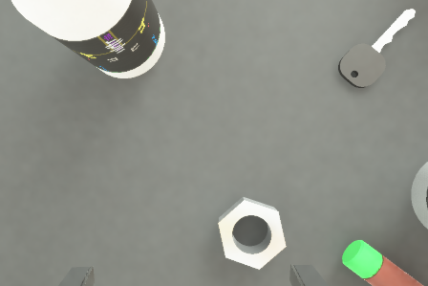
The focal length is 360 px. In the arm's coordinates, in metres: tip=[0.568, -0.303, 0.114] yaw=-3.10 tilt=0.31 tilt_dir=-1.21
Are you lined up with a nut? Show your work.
Nut: at (252, 251)
Going straight down, the gripper lands at: (202, 232)
Error right in the picture ≈ 0.027 m
Error up in the picture ≈ -0.007 m
Picture right, in the arm's axes = (cos(yaw), sin(yaw)) = (cos(-3.10), sin(-3.10)) = (-0.999, -0.042)
Picture up, in the arm's axes = (-sin(yaw), cos(yaw)) = (0.042, -0.999)
Move = error right · picture right + error up · picture up = 0.027 · (-0.999, -0.042) + (-0.007) · (0.042, -0.999) = (-0.027, 0.006) m
New position = tip + move = (0.568, -0.303) + (-0.027, 0.006) = (0.541, -0.297) m
Distance to move = √((-0.027)² + 0.006²) = 0.028 m
Lined up (within 0.02 m)? 0.028 ≥ 0.02, so no
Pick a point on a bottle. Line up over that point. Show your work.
Bottle: at (92, 14)
Going straight down, the gripper lands at: (202, 232)
Error right in the picture ≈ -0.034 m
Error up in the picture ≈ 0.096 m
Picture right, in the arm's axes = (cos(yaw), sin(yaw)) = (cos(-3.10), sin(-3.10)) = (-0.999, -0.042)
Picture up, in the arm's axes = (-sin(yaw), cos(yaw)) = (0.042, -0.999)
Move = error right · picture right + error up · picture up = -0.034 · (-0.999, -0.042) + 0.096 · (0.042, -0.999) = (0.038, -0.094) m
New position = tip + move = (0.568, -0.303) + (0.038, -0.094) = (0.606, -0.397) m
Distance to move = √(0.038² + (-0.094)²) = 0.101 m
Lined up before moving (within 0.02 m)? 0.101 ≥ 0.02, so no
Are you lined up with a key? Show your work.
Key: at (370, 57)
Going straight down, the gripper lands at: (202, 232)
Error right in the picture ≈ 0.093 m
Error up in the picture ≈ 0.098 m
Picture right, in the arm's axes = (cos(yaw), sin(yaw)) = (cos(-3.10), sin(-3.10)) = (-0.999, -0.042)
Picture up, in the arm's axes = (-sin(yaw), cos(yaw)) = (0.042, -0.999)
Move = error right · picture right + error up · picture up = 0.093 · (-0.999, -0.042) + 0.098 · (0.042, -0.999) = (-0.089, -0.102) m
New position = tip + move = (0.568, -0.303) + (-0.089, -0.102) = (0.479, -0.405) m
Distance to move = √((-0.089)² + (-0.102)²) = 0.135 m
Lined up (within 0.02 m)? 0.135 ≥ 0.02, so no
